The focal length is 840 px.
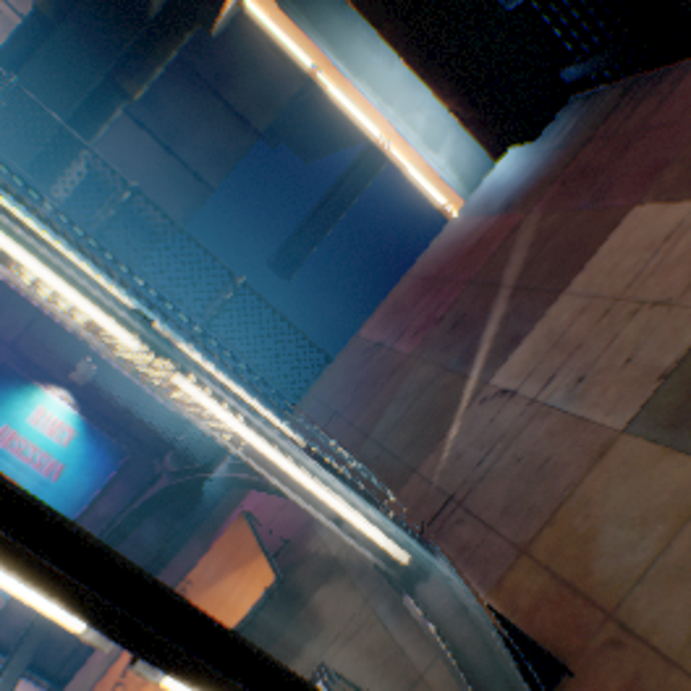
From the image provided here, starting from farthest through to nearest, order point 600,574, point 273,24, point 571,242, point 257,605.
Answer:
point 273,24 → point 571,242 → point 257,605 → point 600,574

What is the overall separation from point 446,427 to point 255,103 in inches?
1095

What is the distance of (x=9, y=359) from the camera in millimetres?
14883

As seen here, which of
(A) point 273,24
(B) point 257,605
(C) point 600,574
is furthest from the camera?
(A) point 273,24

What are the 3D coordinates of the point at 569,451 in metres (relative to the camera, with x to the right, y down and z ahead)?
(2.28, 1.10, 8.34)

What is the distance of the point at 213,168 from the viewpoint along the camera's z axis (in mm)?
35754

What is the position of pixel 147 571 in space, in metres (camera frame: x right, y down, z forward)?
(-0.54, 0.63, 2.25)

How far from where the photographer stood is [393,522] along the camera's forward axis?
679 centimetres

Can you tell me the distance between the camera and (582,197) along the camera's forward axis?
1260cm

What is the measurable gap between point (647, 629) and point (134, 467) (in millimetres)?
11452

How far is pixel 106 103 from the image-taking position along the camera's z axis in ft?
78.1

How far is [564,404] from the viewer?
903cm

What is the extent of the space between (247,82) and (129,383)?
23.3 m

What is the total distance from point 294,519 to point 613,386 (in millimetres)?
5876

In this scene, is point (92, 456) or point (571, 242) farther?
point (92, 456)

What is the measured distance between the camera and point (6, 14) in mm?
33226

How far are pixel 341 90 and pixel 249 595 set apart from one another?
15.0m

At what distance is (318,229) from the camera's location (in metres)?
62.8

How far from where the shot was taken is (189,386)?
5220 mm

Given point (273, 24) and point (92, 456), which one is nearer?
point (92, 456)

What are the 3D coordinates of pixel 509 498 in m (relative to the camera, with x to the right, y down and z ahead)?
(1.72, 1.62, 8.57)

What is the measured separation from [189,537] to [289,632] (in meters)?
6.21

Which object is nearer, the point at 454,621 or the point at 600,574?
the point at 454,621
